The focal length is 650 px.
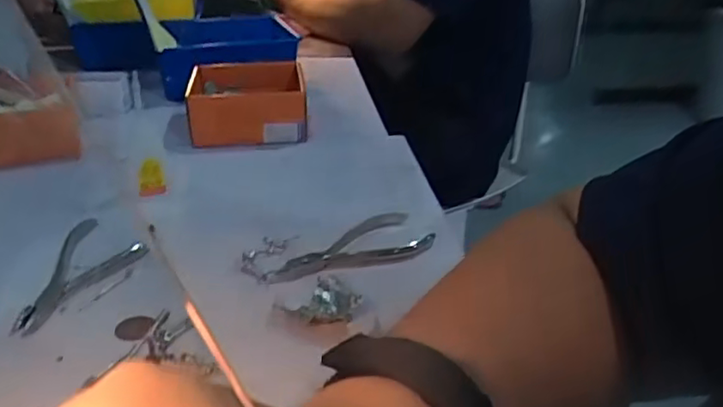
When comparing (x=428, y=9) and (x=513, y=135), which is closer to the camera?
(x=428, y=9)

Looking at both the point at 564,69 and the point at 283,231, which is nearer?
the point at 283,231

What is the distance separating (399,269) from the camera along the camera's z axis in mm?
466

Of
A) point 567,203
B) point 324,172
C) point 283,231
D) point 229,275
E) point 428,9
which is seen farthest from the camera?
point 428,9

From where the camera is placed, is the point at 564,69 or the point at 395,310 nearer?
the point at 395,310

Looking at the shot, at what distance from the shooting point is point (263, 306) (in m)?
0.415

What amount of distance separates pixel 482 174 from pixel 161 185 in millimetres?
1032

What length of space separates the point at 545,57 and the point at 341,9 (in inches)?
20.57

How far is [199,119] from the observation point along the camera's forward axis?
0.661 metres

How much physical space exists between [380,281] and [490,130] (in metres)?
1.008

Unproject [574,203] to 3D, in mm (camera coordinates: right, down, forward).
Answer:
(117, 0, 356)

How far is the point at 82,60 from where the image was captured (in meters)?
0.989

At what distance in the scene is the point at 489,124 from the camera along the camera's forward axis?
1.398m

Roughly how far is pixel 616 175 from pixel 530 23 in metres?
1.012

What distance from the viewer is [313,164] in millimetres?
638

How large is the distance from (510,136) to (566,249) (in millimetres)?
1170

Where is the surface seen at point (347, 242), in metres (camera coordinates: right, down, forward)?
(-0.011, 0.029, 0.484)

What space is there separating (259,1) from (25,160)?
2.028 feet

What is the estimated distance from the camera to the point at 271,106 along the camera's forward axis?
66.0 centimetres

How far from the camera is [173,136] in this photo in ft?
2.241

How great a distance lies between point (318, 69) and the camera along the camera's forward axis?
99.4cm

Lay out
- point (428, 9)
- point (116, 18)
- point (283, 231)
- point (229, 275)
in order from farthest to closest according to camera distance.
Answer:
point (428, 9), point (116, 18), point (283, 231), point (229, 275)

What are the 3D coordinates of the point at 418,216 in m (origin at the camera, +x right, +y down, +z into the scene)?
(0.046, 0.011, 0.518)
